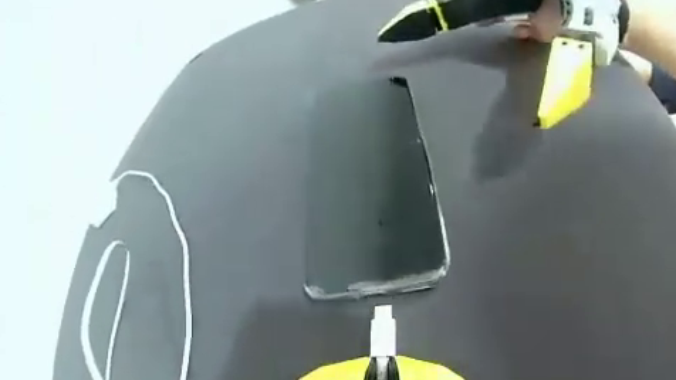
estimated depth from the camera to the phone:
15.9cm.
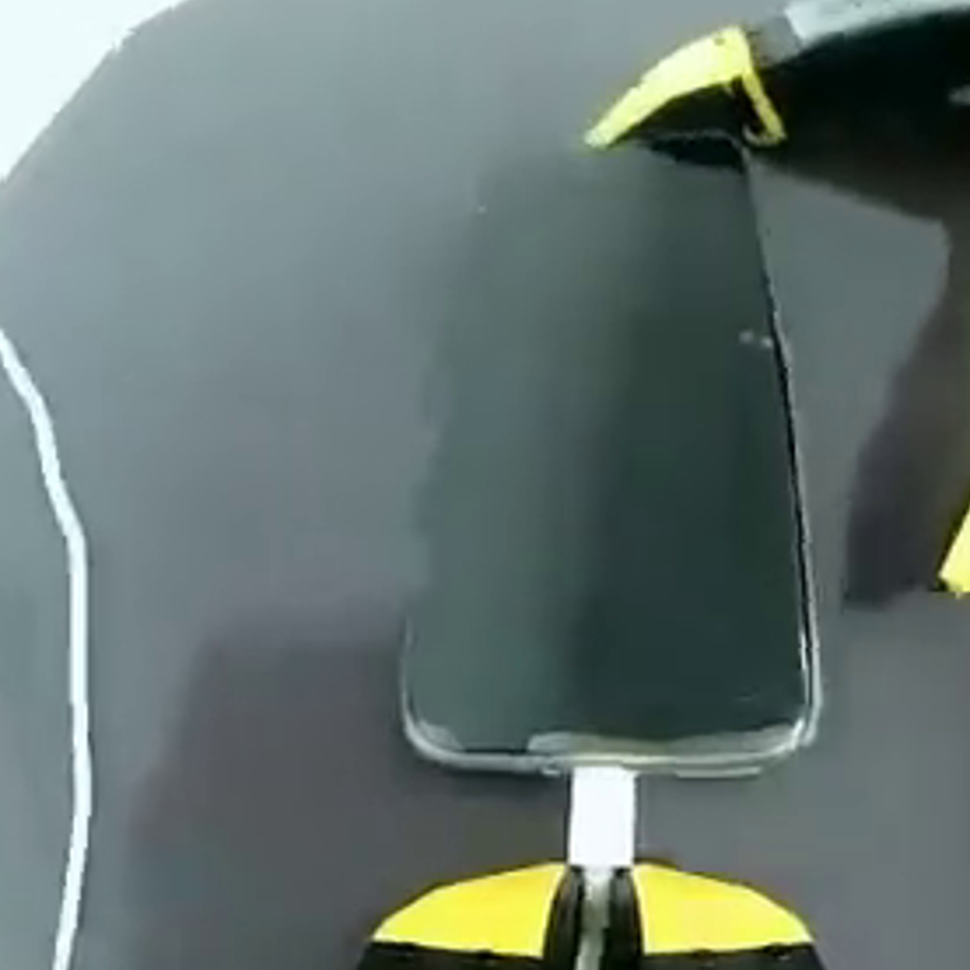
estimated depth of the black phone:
14.2cm.
